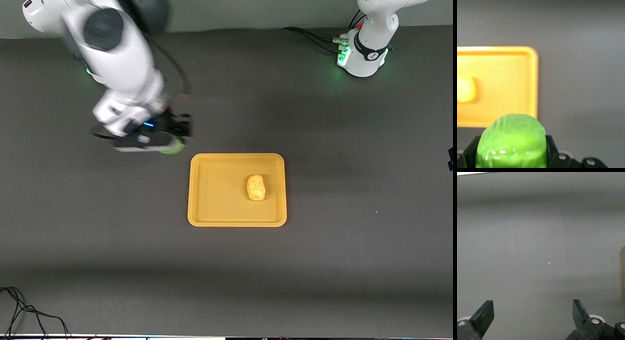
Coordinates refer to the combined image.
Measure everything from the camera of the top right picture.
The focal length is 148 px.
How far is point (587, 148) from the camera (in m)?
0.53
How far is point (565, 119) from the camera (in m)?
0.51
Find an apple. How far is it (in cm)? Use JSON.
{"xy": [511, 149], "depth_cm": 11.4}
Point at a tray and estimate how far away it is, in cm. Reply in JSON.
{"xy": [507, 76], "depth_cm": 49.5}
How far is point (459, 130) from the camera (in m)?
0.53
